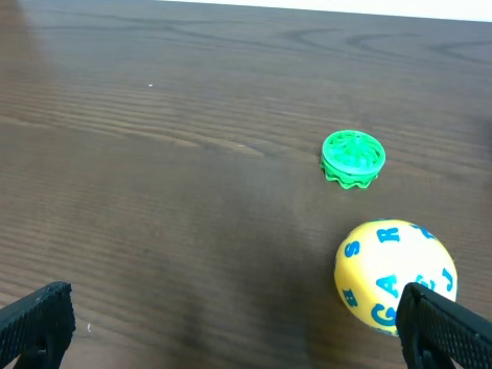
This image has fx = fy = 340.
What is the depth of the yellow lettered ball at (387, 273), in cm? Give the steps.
Real size ~ 6.1 cm
Endpoints: (343, 300), (440, 243)
Size in the image = sqrt((440 - 343)**2 + (300 - 243)**2) = 113 px
Depth = focal length * real size / size in the image = 340 * 6.1 / 113 = 18.4 cm
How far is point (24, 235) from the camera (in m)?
0.26
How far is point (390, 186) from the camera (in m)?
0.29
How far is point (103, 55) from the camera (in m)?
0.45
